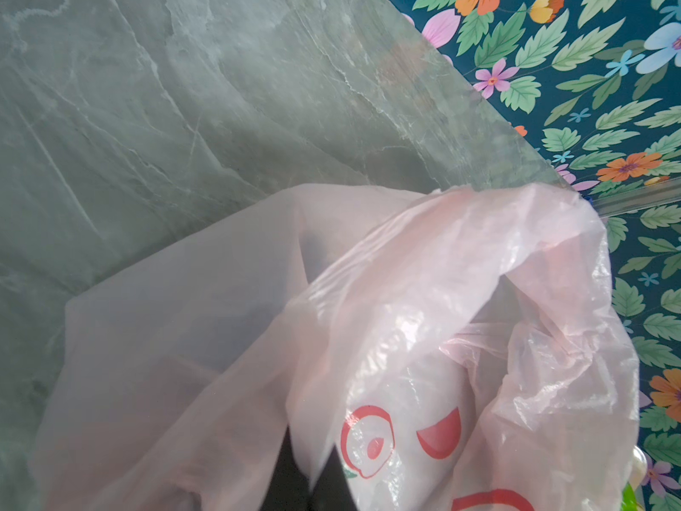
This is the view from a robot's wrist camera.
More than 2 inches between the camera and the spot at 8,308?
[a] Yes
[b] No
a
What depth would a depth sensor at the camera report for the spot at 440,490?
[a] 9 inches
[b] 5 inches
a
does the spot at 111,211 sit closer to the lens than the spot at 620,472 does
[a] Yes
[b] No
a
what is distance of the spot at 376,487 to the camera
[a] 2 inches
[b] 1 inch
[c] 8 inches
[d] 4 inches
c
